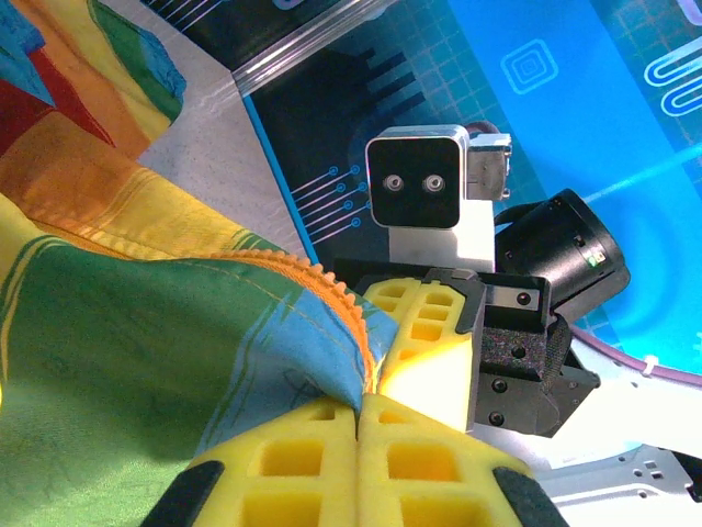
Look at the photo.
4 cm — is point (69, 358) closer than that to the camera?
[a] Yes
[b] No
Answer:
[b] No
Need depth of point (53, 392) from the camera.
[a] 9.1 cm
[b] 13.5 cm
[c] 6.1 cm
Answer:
[a] 9.1 cm
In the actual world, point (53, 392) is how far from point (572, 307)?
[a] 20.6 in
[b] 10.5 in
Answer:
[b] 10.5 in
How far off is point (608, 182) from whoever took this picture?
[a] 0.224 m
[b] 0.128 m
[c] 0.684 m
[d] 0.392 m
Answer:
[c] 0.684 m
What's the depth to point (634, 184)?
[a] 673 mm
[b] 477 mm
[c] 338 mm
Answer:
[a] 673 mm
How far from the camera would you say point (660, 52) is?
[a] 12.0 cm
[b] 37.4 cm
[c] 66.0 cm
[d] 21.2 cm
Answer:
[c] 66.0 cm
